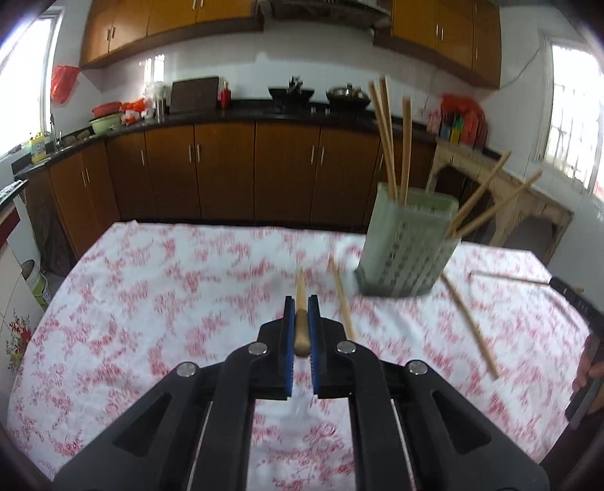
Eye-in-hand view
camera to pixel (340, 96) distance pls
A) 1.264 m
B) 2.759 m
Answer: A) 1.264 m
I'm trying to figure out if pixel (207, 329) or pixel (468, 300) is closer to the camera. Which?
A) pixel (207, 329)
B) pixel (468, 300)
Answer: A) pixel (207, 329)
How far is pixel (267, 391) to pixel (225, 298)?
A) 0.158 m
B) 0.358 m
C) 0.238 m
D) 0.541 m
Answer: C) 0.238 m
